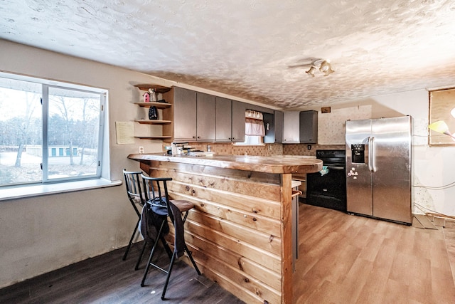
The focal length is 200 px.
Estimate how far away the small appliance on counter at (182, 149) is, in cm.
262.3
